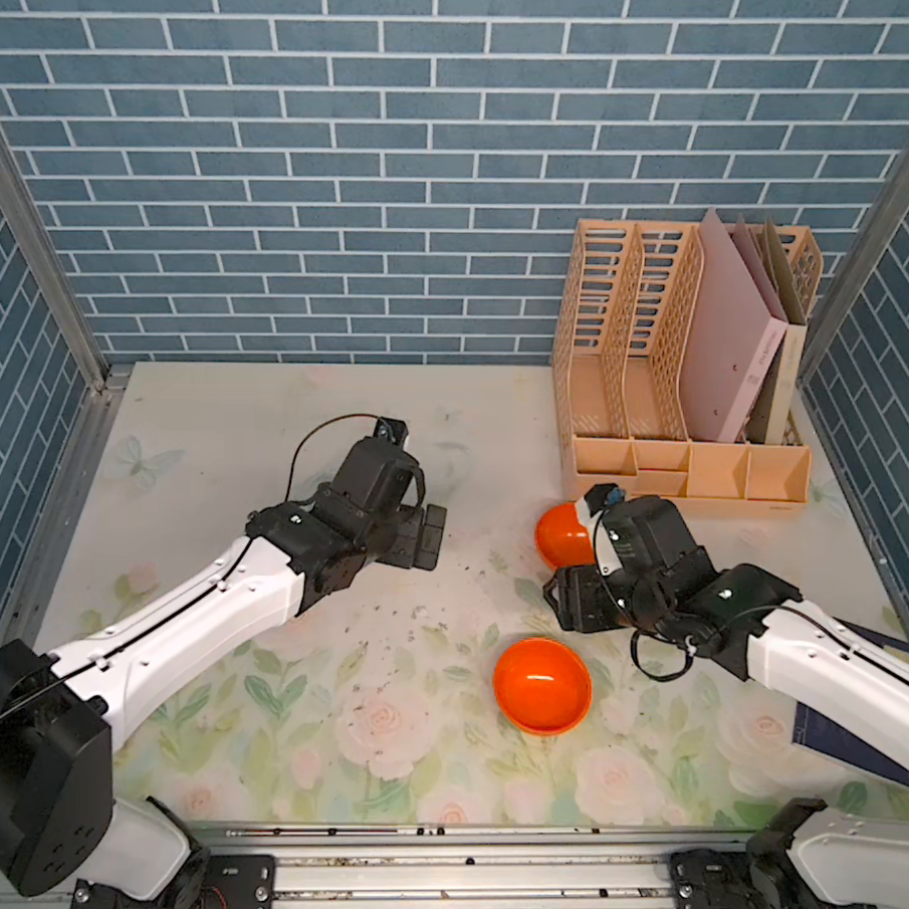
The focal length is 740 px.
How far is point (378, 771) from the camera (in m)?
0.834
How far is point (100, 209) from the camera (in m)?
1.033
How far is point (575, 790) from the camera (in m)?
0.823
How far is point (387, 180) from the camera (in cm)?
100.3
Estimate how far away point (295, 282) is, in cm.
113.7
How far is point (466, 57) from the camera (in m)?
0.878
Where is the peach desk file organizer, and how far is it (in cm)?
(806, 256), 104.5 cm
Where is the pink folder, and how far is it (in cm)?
(740, 332), 89.5 cm
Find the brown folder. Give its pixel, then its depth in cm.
(771, 422), 98.8 cm
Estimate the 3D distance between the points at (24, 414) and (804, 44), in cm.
112.3
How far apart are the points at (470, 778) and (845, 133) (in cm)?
93.0
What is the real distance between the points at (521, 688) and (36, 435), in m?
0.782
